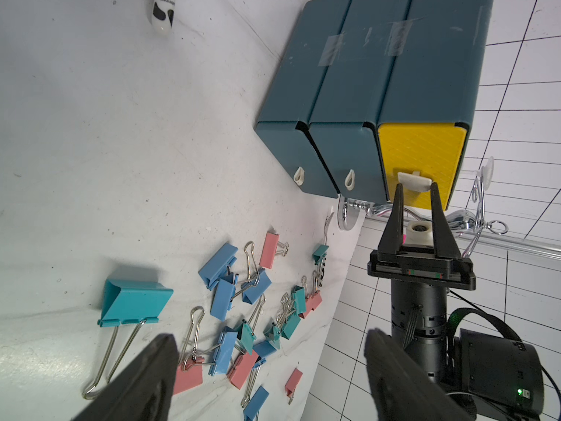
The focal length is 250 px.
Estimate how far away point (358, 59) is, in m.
0.27
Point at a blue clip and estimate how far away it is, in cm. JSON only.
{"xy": [223, 258], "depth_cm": 30.0}
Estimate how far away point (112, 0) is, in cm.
17.7
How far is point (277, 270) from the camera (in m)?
0.45
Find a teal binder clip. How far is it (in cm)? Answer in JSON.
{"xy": [135, 302], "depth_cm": 20.8}
